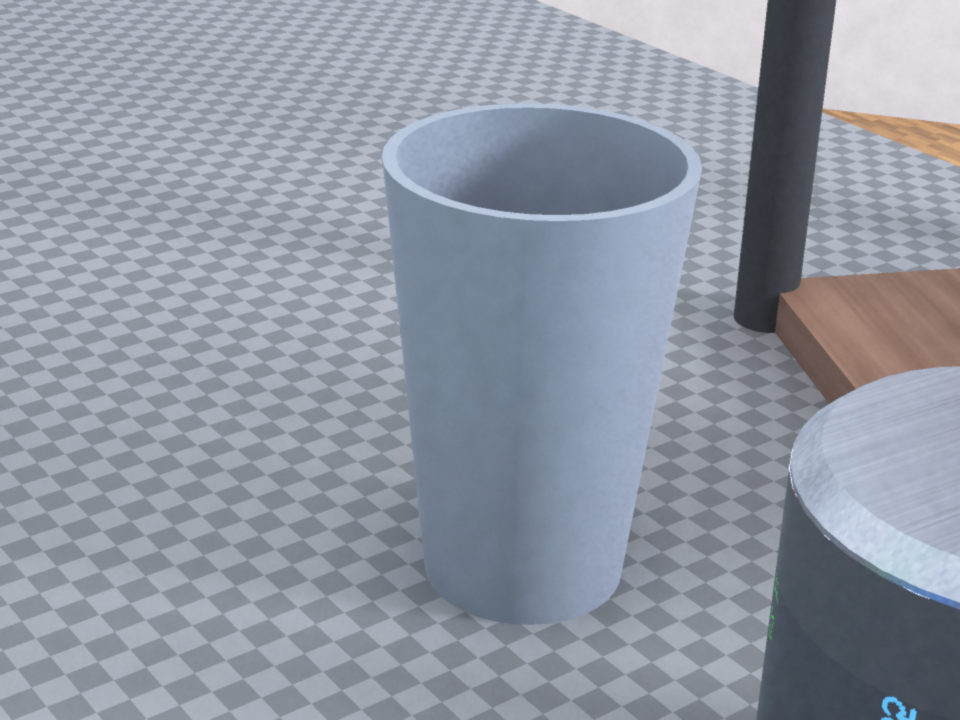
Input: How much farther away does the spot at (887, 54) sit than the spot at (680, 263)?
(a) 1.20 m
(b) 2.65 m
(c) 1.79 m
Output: (b)
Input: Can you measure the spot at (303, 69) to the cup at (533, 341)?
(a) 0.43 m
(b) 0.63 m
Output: (a)
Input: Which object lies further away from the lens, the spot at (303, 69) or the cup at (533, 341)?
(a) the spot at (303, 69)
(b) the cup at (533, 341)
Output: (a)
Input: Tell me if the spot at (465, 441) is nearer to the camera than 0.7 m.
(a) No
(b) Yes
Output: (b)
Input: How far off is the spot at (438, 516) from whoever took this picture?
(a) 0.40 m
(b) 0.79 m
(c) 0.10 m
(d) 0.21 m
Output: (a)
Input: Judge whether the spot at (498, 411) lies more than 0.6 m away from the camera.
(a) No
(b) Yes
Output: (a)
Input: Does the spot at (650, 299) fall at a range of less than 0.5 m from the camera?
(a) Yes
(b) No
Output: (a)
